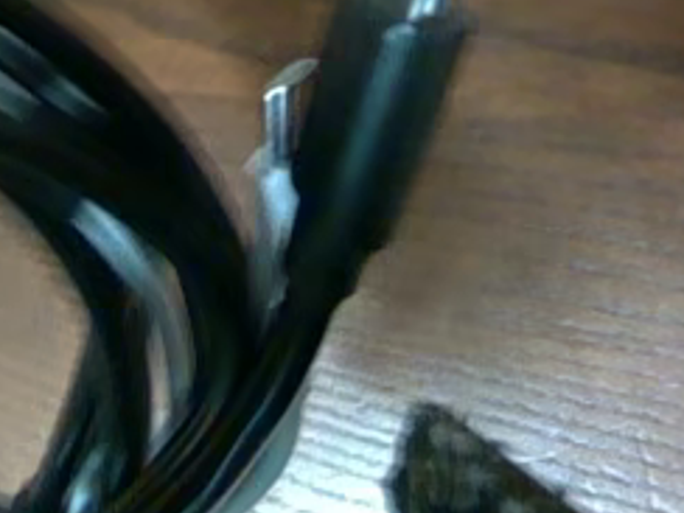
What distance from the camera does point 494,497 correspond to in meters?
0.081

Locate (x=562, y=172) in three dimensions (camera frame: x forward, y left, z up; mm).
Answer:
(193, -41, 17)

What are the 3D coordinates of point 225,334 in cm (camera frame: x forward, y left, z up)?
(11.1, 1.4, -0.9)

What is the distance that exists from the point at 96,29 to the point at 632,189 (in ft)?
0.441

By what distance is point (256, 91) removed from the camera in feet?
0.711

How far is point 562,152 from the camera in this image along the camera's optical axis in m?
0.193

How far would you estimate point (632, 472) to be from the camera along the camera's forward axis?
18.8 cm

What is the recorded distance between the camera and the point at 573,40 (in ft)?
0.633

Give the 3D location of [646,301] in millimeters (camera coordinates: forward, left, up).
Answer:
(187, -54, -8)

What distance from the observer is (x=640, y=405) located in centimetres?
18.8

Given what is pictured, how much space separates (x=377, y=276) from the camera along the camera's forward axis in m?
0.205

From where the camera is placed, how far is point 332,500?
20.7cm

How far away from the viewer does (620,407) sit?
0.619 feet

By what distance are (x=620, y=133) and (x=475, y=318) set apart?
0.148ft
